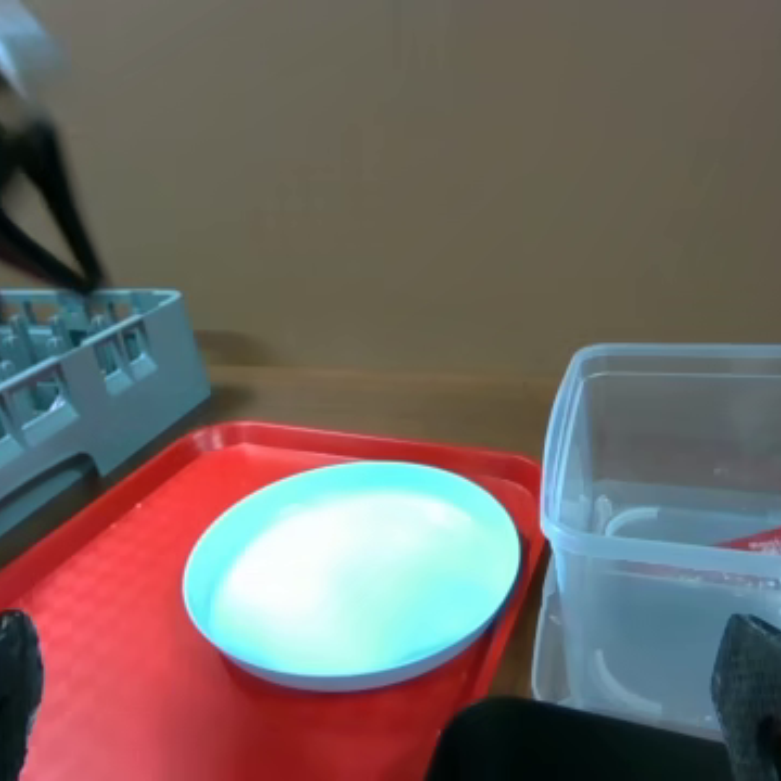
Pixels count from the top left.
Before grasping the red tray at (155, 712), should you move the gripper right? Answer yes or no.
no
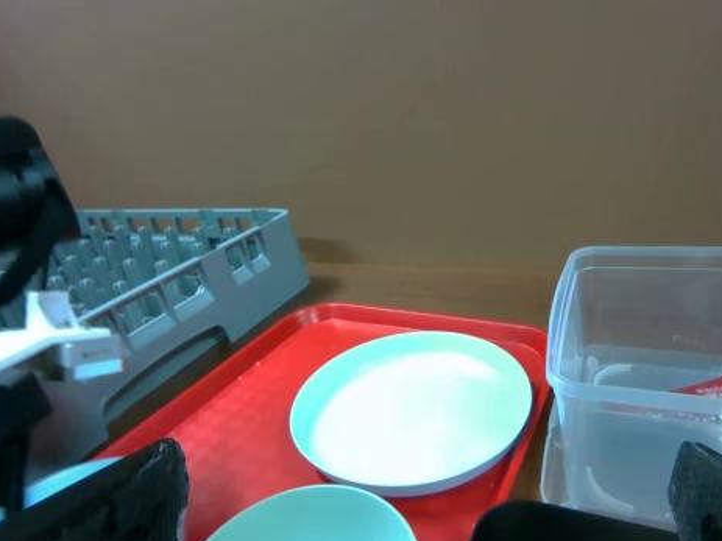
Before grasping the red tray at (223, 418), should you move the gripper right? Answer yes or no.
no
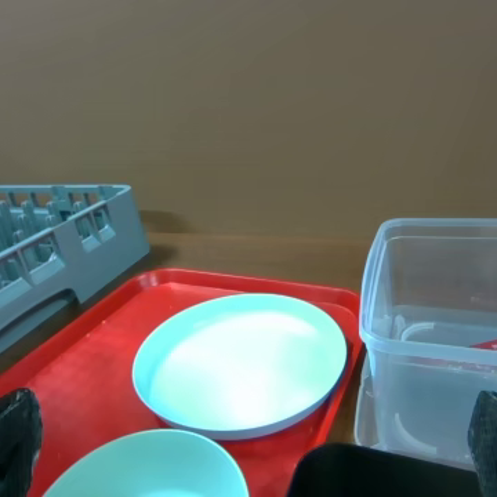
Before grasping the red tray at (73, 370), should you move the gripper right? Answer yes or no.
no
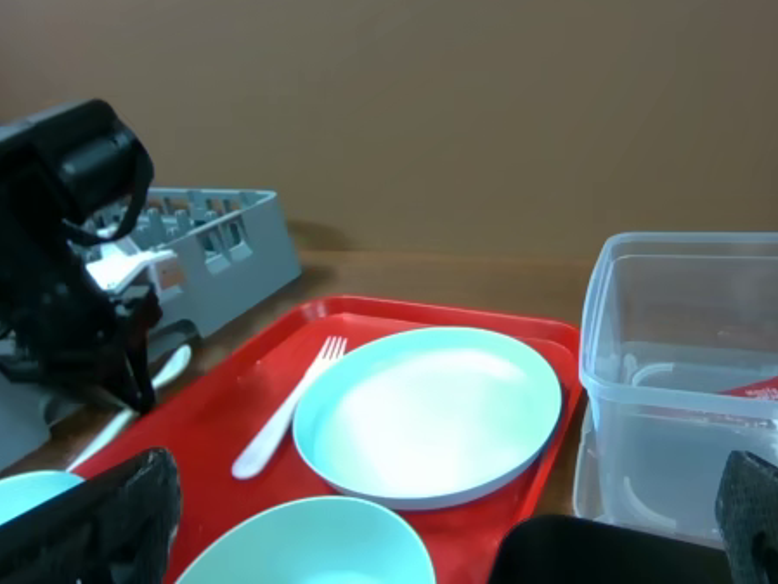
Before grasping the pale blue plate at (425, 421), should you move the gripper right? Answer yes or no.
no
